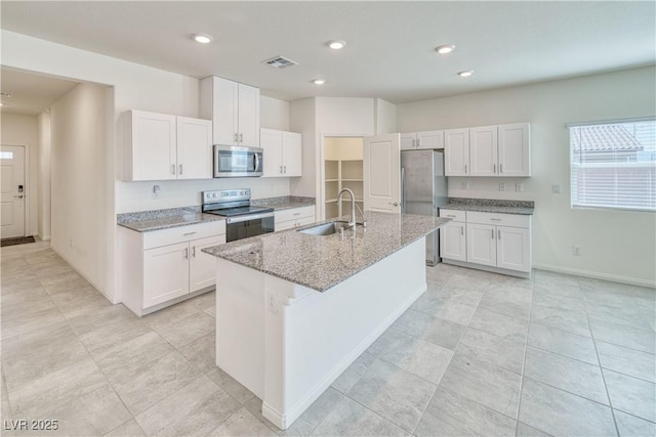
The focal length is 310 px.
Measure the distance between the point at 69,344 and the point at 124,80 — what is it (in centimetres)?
264

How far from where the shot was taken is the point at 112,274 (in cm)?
348

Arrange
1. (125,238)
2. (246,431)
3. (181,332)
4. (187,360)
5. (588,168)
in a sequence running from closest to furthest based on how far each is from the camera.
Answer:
(246,431)
(187,360)
(181,332)
(125,238)
(588,168)

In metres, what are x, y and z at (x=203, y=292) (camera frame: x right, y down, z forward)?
(-1.47, 0.87, 3.70)

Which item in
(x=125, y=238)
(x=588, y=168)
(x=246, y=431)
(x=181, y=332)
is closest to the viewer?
(x=246, y=431)

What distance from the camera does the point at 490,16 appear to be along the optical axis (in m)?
2.47

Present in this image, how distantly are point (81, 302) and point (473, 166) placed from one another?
529 centimetres

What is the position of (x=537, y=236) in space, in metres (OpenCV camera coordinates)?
(3.00, 0.26, 4.50)

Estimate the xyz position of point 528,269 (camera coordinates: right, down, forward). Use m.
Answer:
(2.61, 0.67, 4.09)

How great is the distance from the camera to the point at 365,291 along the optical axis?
98.2 inches

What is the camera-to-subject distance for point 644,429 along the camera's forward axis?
1730 millimetres

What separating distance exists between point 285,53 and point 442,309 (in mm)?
3091

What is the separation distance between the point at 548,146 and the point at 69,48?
18.7 ft

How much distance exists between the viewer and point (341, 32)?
2.73 meters

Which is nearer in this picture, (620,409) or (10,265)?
(620,409)

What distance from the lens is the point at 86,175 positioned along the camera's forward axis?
401 centimetres

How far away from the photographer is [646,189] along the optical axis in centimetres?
379

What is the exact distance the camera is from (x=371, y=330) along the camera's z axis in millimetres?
2607

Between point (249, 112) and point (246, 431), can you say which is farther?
point (249, 112)

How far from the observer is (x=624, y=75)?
3.81m

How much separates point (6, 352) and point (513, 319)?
4380mm

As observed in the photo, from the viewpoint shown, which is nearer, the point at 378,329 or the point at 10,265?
the point at 378,329

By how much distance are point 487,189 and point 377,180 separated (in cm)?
168
